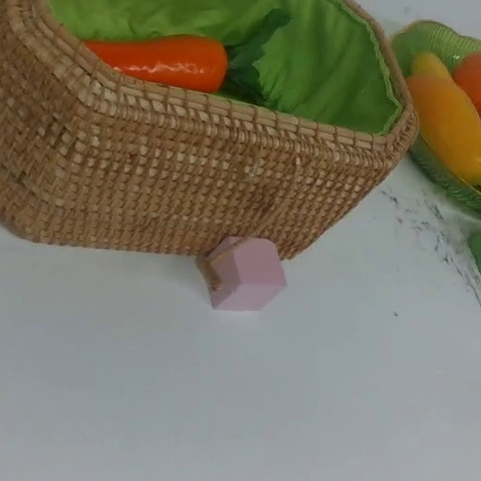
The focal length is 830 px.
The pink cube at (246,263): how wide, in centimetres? roughly 4.8 centimetres
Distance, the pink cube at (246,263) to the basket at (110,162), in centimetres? roughly 12.1 centimetres
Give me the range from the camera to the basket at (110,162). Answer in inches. roughly 17.2 inches
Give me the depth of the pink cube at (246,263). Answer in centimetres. roughly 51.5 centimetres
